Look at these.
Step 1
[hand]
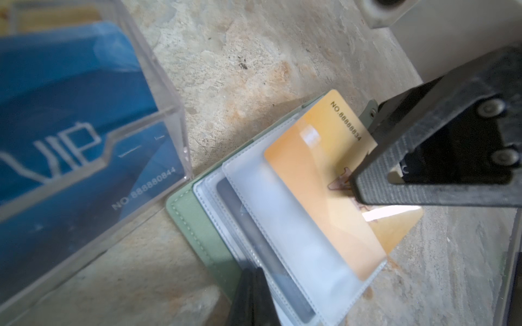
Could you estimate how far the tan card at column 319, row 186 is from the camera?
About 9.8 cm from the camera.

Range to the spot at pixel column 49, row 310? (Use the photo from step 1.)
6.6 cm or so.

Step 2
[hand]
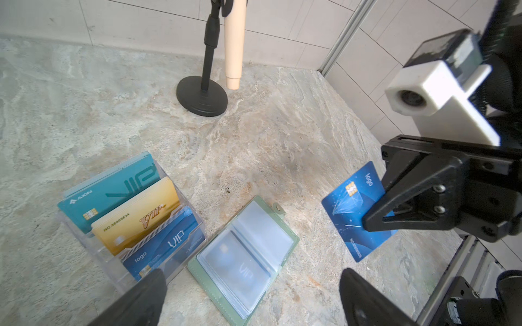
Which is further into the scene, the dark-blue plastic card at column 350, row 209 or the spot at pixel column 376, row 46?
I'd go with the spot at pixel column 376, row 46.

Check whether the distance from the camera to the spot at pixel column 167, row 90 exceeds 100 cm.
No.

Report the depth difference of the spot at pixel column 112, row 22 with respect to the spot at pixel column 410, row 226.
23.2 cm behind.

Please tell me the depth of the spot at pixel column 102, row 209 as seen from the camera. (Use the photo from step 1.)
Maybe 6.9 cm.

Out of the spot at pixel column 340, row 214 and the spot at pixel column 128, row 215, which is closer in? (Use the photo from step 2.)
The spot at pixel column 340, row 214 is nearer.

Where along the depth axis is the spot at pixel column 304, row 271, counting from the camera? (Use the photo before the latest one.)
Maybe 9.6 cm.

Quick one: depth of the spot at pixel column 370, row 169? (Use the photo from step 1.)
8.6 cm, roughly.

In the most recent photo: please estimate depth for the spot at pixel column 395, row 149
Estimated at 19.0 cm.

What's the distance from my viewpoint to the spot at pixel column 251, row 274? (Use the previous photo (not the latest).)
8.6 cm or so.

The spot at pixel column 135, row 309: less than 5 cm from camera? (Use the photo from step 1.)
No.

